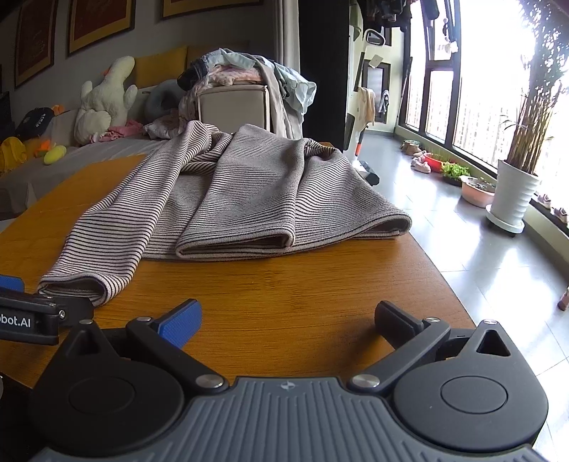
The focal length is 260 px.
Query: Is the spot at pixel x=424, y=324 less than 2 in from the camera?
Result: No.
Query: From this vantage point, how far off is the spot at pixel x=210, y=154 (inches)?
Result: 14.5
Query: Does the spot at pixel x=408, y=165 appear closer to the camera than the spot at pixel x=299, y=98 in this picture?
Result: No.
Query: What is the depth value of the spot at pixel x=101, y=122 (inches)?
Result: 47.1
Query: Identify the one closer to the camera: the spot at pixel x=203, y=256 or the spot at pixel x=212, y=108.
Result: spot at pixel x=203, y=256
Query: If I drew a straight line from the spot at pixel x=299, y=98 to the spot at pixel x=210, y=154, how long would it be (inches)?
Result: 33.9
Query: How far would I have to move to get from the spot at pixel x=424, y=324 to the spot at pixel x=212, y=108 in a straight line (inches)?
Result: 36.9
